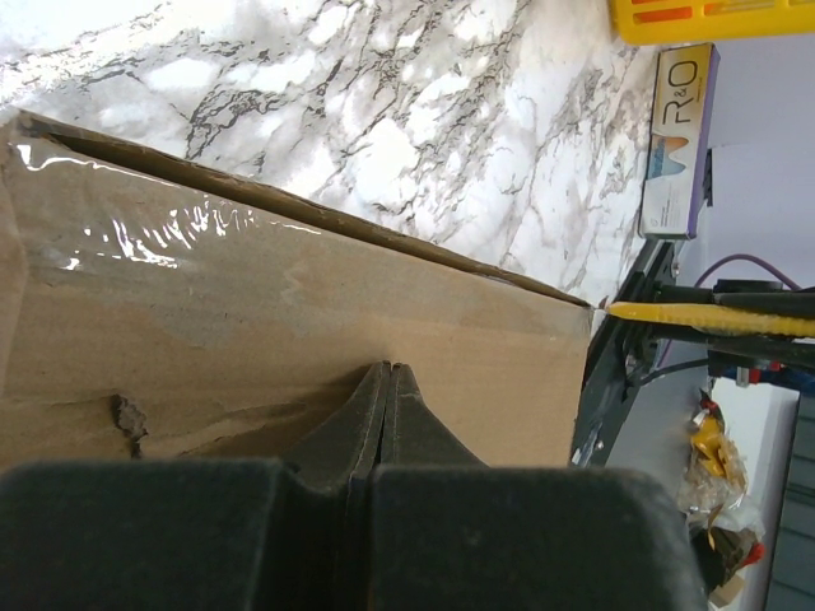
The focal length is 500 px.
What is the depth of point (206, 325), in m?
0.120
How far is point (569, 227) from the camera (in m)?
0.390
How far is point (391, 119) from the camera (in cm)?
22.4
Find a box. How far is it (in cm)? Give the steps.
Pixel: (685, 73)
Edge pixels: (651, 137), (707, 144)
Apparent size = sqrt((707 - 651)**2 + (144 - 137)**2) = 56 px
Physical size ~ 5.4 cm
Depth = focal length * physical size / apparent size = 500 * 5.4 / 56 = 48.2 cm
